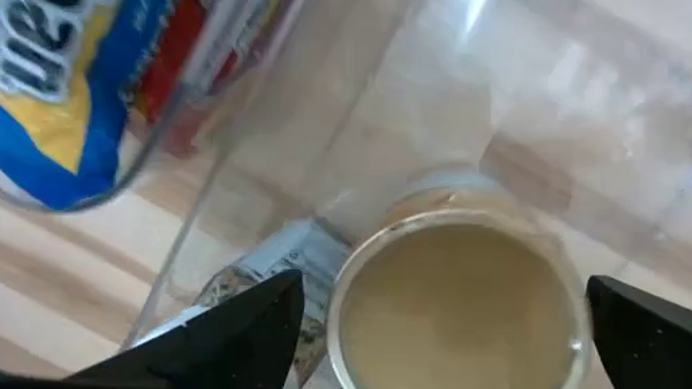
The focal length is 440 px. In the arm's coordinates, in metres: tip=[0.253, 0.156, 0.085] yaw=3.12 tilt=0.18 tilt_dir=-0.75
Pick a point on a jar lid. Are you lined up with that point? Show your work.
Jar lid: at (455, 326)
Going straight down, the gripper lands at: (449, 291)
Error right in the picture ≈ 0.002 m
Error up in the picture ≈ -0.005 m
Picture right, in the arm's axes = (cos(yaw), sin(yaw)) = (cos(3.12), sin(3.12)) = (-1.000, 0.022)
Picture up, in the arm's axes = (-sin(yaw), cos(yaw)) = (-0.022, -1.000)
Move = error right × picture right + error up × picture up = 0.002 × (-1.000, 0.022) + (-0.005) × (-0.022, -1.000) = (-0.002, 0.005) m
Goal = tip + move = (0.253, 0.156) + (-0.002, 0.005) = (0.251, 0.161) m
Length of the move = √((-0.002)² + 0.005²) = 0.005 m
Lined up (within 0.02 m)? 0.005 < 0.02, so yes
